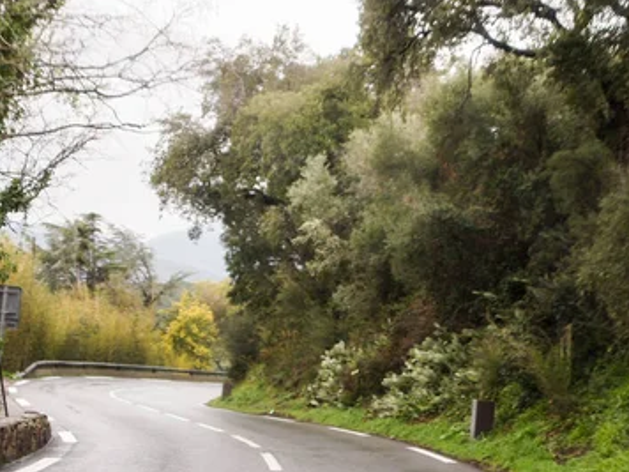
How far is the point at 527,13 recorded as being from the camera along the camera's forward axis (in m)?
13.6

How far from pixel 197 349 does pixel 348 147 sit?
35270 millimetres

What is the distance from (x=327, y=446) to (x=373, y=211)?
9662mm

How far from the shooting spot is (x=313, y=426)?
59.8 feet

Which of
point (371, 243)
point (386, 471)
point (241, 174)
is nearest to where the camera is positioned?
point (386, 471)

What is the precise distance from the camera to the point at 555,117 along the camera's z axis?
1700 centimetres

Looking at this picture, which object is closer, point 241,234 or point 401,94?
point 401,94

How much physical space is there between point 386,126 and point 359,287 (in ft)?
16.2

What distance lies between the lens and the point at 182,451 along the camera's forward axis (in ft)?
38.6

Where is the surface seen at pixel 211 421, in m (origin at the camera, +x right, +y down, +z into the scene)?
(-2.38, 4.28, 18.13)

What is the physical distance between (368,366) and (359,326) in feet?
11.5

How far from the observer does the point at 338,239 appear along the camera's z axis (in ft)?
80.5

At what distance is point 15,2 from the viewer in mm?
10455

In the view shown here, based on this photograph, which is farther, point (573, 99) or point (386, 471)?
point (573, 99)

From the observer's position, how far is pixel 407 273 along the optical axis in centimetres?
1893

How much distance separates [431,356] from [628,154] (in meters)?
6.13

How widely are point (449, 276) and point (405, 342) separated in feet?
8.43

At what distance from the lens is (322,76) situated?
3046 centimetres

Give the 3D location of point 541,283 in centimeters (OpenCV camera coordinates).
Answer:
(463, 97, 1559)

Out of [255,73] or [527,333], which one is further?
[255,73]

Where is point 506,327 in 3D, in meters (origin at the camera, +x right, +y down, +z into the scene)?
(3.90, 1.86, 15.62)

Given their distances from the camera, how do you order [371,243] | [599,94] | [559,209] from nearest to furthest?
[599,94] → [559,209] → [371,243]

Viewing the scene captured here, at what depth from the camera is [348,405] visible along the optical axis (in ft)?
68.3
